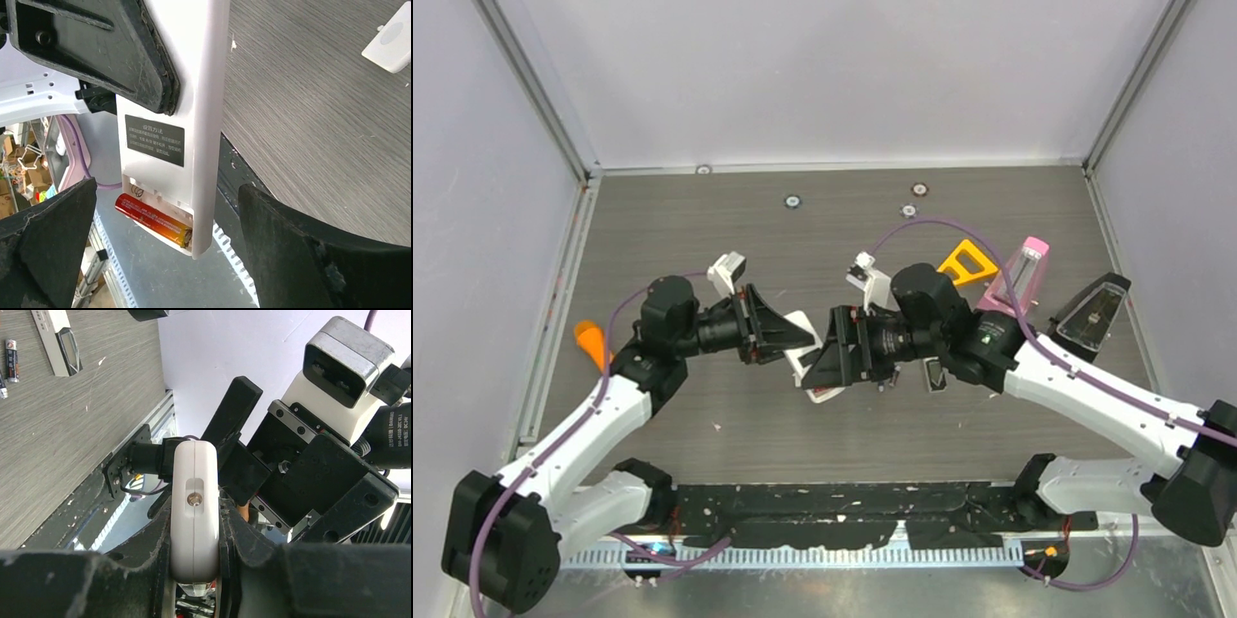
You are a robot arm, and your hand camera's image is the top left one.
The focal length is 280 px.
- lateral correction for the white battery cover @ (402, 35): right
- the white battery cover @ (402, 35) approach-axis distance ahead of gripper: 14.3 cm
